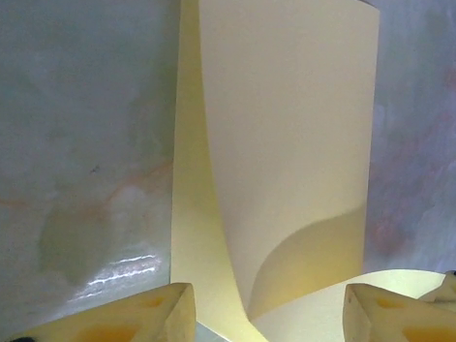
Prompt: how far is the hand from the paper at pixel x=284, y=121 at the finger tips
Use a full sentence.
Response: Right now, the paper at pixel x=284, y=121 is 60 mm from the gripper tips.

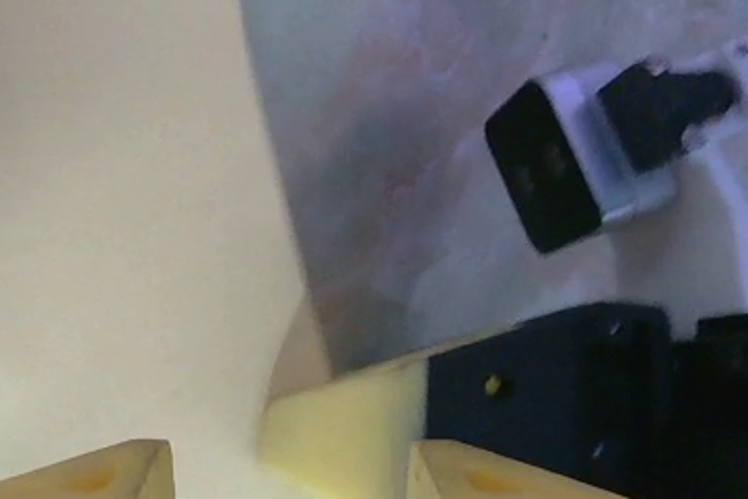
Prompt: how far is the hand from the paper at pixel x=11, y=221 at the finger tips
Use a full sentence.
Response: Right now, the paper at pixel x=11, y=221 is 77 mm from the gripper tips.

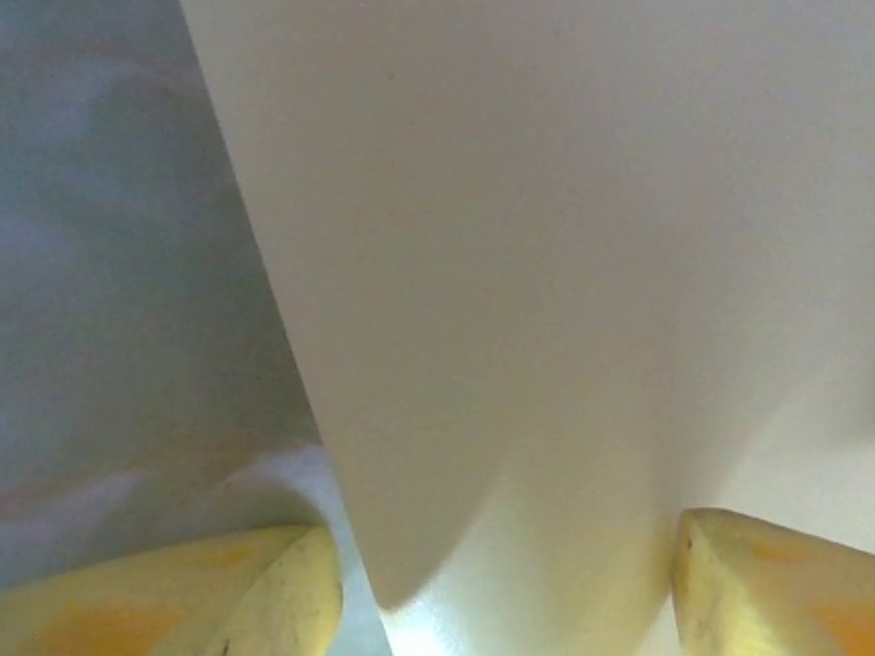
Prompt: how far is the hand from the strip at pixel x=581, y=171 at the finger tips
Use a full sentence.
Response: Right now, the strip at pixel x=581, y=171 is 41 mm from the gripper tips.

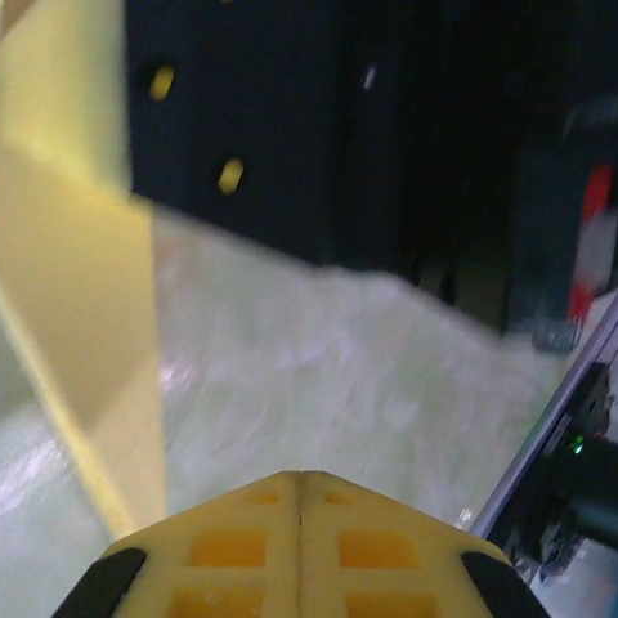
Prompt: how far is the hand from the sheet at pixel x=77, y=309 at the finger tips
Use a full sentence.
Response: Right now, the sheet at pixel x=77, y=309 is 62 mm from the gripper tips.

